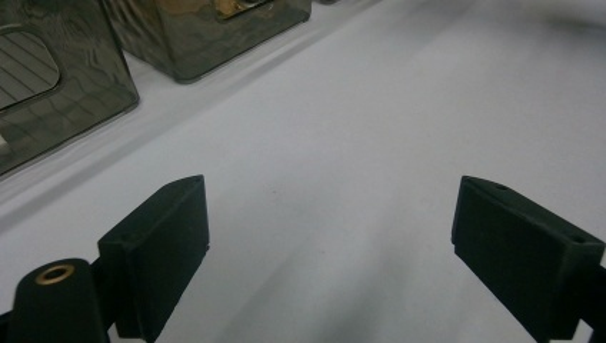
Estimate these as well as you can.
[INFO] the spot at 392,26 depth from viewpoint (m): 0.289
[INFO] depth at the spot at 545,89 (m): 0.235
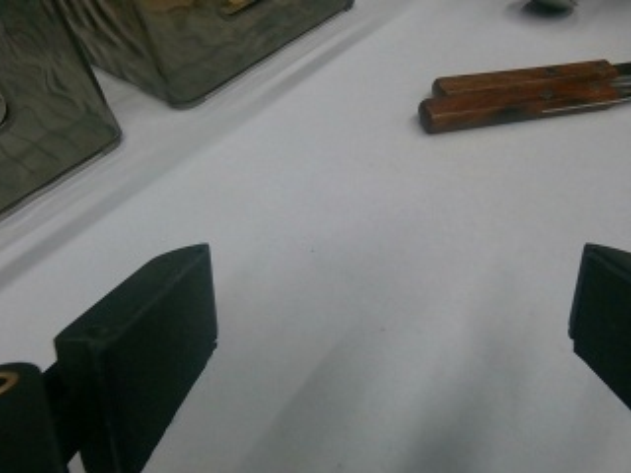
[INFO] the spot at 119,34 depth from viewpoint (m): 0.202
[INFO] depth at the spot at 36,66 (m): 0.163
